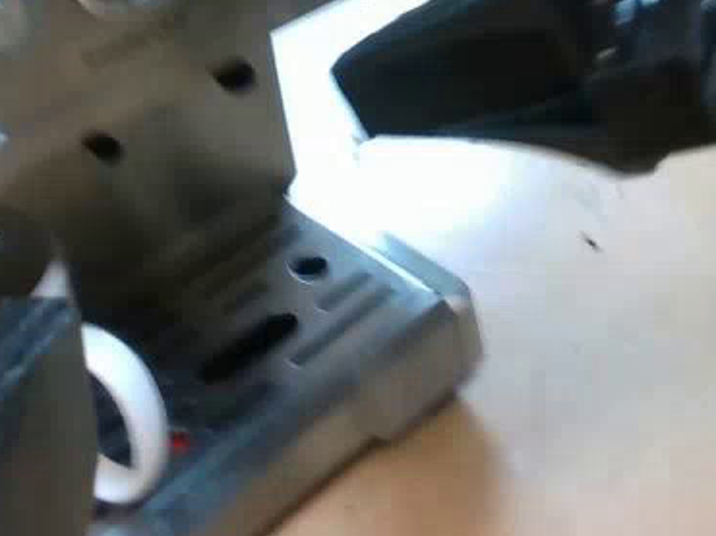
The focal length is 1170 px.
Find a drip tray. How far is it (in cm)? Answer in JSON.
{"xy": [302, 347], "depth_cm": 52.0}
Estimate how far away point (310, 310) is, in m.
0.54
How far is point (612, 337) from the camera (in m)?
0.61
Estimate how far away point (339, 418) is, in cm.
50.4
